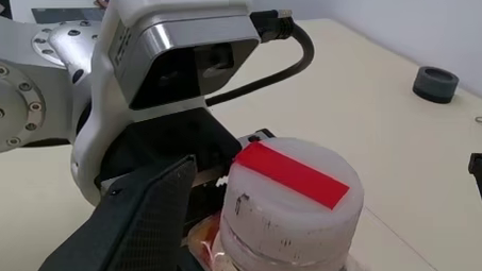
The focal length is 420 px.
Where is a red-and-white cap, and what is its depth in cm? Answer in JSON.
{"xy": [287, 207], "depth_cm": 10.5}
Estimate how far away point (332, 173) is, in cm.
11.6
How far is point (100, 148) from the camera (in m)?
0.167
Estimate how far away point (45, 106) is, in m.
0.203
